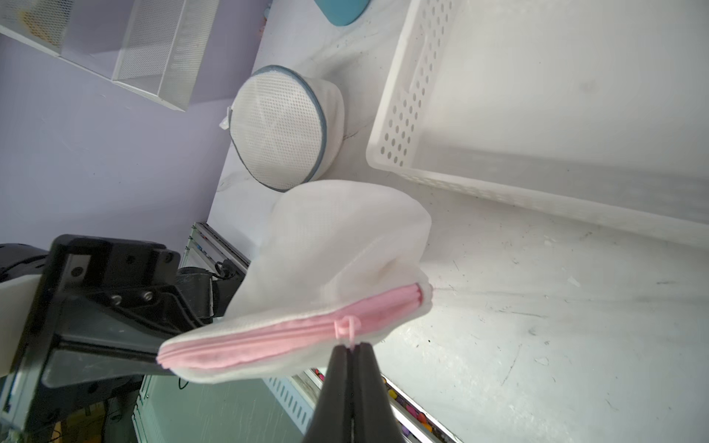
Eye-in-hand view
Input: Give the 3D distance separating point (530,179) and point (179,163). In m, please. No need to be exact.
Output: about 0.72m
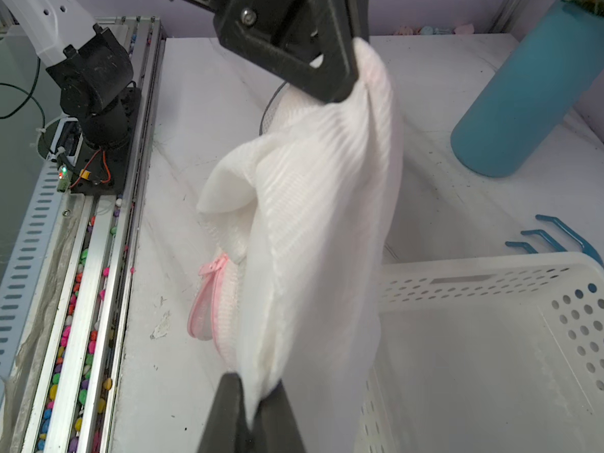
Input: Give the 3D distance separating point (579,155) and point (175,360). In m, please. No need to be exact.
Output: about 0.64m
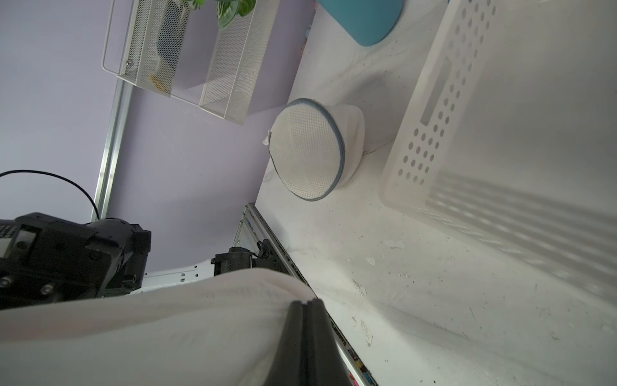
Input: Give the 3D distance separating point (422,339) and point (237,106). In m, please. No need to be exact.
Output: about 0.54m
